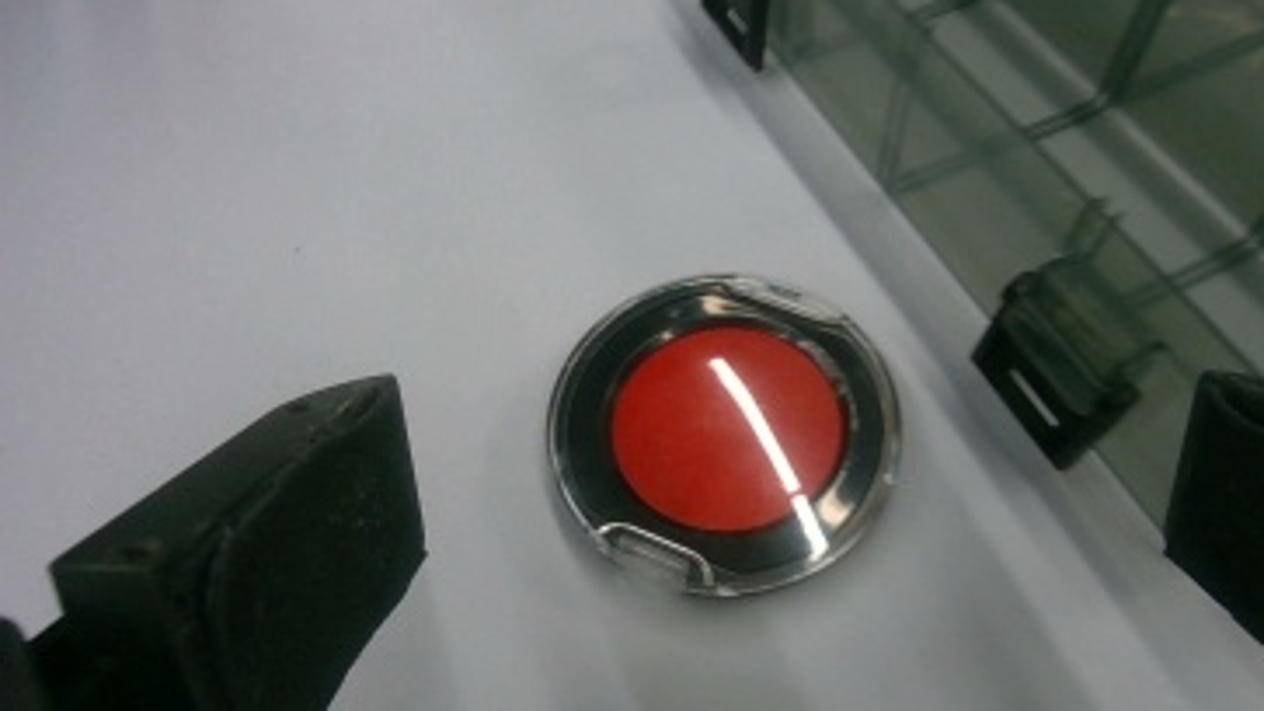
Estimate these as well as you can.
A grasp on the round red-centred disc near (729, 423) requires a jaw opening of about 1.5 inches.
